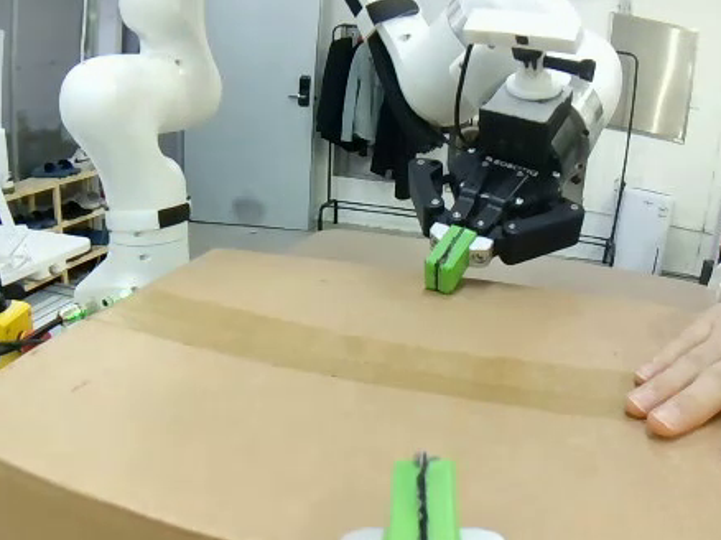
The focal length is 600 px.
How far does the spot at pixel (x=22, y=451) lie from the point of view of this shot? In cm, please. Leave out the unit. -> 17.0
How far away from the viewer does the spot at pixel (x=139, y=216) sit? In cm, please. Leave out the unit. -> 71.2
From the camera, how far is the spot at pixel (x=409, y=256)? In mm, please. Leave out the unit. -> 761
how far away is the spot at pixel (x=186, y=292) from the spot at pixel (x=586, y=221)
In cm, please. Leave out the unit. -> 401.5
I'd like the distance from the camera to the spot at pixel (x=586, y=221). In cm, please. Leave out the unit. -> 394.4
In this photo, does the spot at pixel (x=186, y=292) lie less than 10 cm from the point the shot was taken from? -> No
